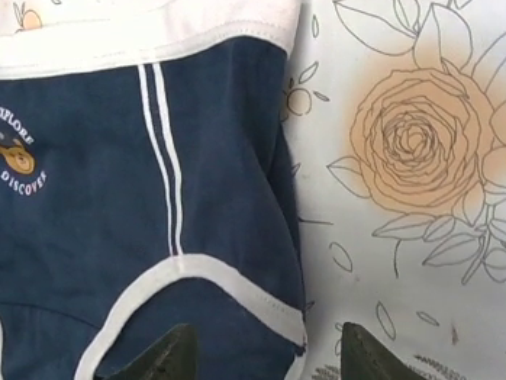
Input: In this image, would the white waistband at <261, 10> be right or left of the underwear at <58, 193>?
Options: right | left
Output: right
Input: Does pushing the gripper 20 cm ahead make its fingertips overshoot the underwear at <58, 193>?
Options: Yes | No
Output: Yes
Input: Looking at this image, if the gripper moves 20 cm forward, will the fingertips stop short of the white waistband at <261, 10>?
Options: No | Yes
Output: No
Input: The underwear at <58, 193> is the goal: which vertical direction on screen gets the white waistband at <261, 10> there?
Options: up | down
Output: down
